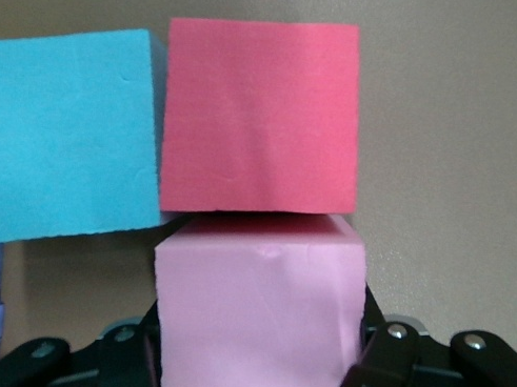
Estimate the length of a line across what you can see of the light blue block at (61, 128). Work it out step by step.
Real size ≈ 5.8 cm
Edge pixels: (61, 36), (61, 235)
Size in the image = 235 - 36 = 199 px
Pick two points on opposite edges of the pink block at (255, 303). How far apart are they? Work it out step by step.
Real size ≈ 5.8 cm
Edge pixels: (158, 303), (363, 303)
Size in the image = 363 - 158 = 205 px
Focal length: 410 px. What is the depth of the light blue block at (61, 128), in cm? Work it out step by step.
Distance from the camera = focal length * real size / size in the image = 410 * 5.8 / 199 = 11.9 cm
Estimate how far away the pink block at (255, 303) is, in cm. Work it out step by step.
Distance from the camera = focal length * real size / size in the image = 410 * 5.8 / 205 = 11.6 cm
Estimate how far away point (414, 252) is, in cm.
18.4
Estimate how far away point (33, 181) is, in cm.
11.6
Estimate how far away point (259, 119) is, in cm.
12.2
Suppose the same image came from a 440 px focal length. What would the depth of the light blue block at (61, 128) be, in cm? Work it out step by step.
Distance from the camera = focal length * real size / size in the image = 440 * 5.8 / 199 = 12.8 cm
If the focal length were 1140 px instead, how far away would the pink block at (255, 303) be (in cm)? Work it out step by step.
Distance from the camera = focal length * real size / size in the image = 1140 * 5.8 / 205 = 32.3 cm
